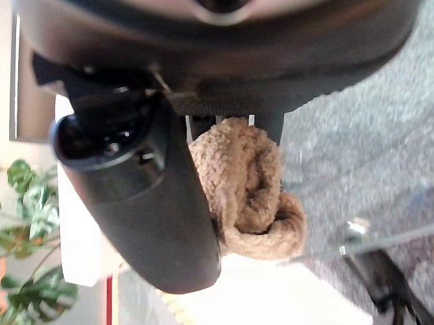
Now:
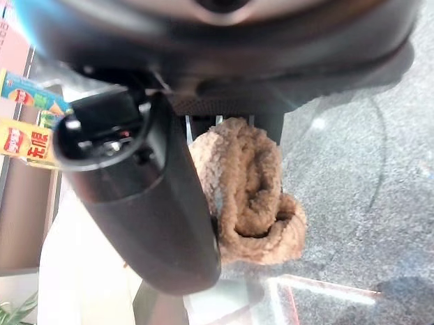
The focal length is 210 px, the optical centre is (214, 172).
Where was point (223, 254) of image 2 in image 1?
moved
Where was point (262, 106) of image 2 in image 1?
on the gripper
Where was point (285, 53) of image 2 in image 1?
on the gripper
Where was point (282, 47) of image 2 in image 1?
on the gripper
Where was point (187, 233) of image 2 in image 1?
on the gripper
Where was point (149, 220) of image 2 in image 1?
on the gripper
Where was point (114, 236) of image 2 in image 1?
on the gripper
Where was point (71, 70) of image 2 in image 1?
moved
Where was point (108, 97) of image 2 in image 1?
on the gripper
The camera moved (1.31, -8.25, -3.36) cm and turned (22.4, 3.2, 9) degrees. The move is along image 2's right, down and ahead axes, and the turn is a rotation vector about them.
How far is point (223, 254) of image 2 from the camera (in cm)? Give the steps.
Same point in image 1: it moved, so can't triangulate
Depth by eye ≈ 8.2 cm
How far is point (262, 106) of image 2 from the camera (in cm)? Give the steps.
Same point in image 1: it moves with the camera, so can't triangulate
Depth by eye ≈ 7.0 cm
